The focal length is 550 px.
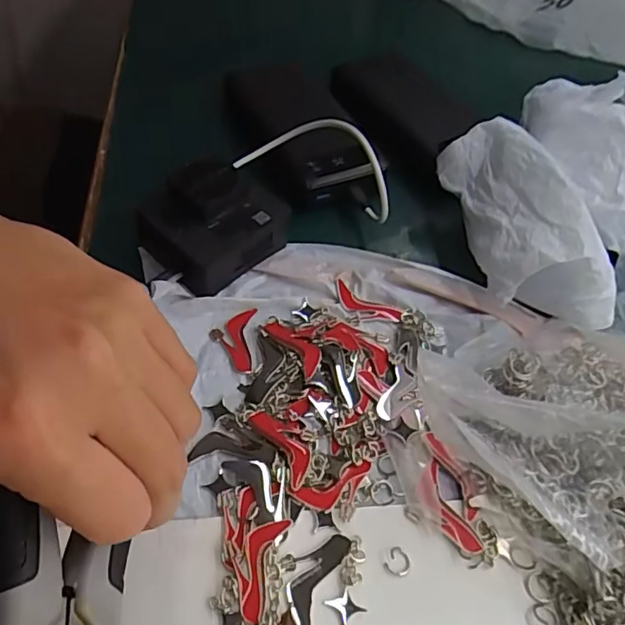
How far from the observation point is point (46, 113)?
2.531 ft

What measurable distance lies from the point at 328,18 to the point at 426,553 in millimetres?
718

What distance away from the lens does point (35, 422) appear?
12.0 centimetres

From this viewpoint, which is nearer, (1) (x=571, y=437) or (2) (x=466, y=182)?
(1) (x=571, y=437)

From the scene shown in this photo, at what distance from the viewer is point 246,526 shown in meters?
0.256

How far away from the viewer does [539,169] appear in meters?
0.353

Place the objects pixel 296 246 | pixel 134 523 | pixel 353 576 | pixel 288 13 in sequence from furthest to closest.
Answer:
pixel 288 13 > pixel 296 246 > pixel 353 576 > pixel 134 523

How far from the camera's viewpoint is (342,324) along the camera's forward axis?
33.9 cm

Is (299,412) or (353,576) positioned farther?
(299,412)

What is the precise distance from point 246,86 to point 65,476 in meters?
0.821

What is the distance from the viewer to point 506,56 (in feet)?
1.953

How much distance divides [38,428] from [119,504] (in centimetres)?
3.2

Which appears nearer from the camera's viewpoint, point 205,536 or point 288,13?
point 205,536

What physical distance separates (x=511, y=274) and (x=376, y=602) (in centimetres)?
18.7

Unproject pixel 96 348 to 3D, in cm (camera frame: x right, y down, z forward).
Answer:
(-5.6, 0.9, 13.4)

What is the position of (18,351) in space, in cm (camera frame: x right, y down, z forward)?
(-7.3, 1.0, 12.6)

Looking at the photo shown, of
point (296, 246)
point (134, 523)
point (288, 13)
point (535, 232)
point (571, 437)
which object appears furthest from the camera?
point (288, 13)

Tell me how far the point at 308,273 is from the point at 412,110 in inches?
11.98

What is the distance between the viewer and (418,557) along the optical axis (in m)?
0.263

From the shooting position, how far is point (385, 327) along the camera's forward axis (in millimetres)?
345

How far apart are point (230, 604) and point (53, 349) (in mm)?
164

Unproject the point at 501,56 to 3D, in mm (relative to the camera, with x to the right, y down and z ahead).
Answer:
(185, -255, 596)

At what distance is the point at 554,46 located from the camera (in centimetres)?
56.1
